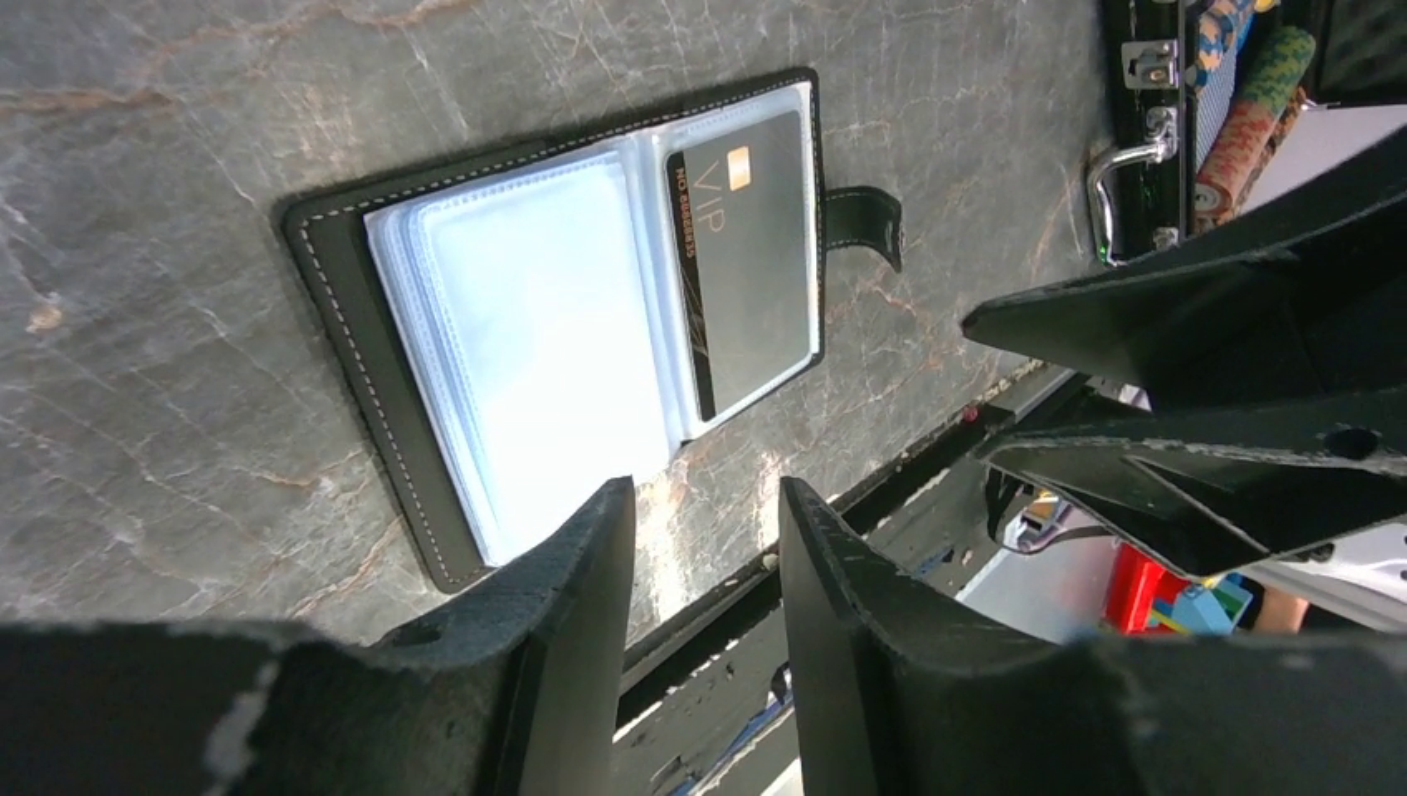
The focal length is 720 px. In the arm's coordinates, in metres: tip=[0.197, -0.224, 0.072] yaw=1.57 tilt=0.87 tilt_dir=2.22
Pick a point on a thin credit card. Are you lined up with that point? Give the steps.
Thin credit card: at (735, 178)
Spot straight below the gripper: (556, 409)
Error right in the image: about 0.063 m
Error up in the image: about 0.054 m
Image right, in the arm's axes = (cos(yaw), sin(yaw)) = (cos(1.57), sin(1.57)) = (0.001, 1.000)
Image up, in the arm's axes = (-sin(yaw), cos(yaw)) = (-1.000, 0.001)
Move = error right * image right + error up * image up = 0.063 * (0.001, 1.000) + 0.054 * (-1.000, 0.001) = (-0.054, 0.063) m
Target = tip + move = (0.197, -0.224) + (-0.054, 0.063) = (0.143, -0.161) m
Length of the move = sqrt((-0.054)^2 + 0.063^2) = 0.083 m
Lined up (within 0.02 m)? 0.083 >= 0.02, so no
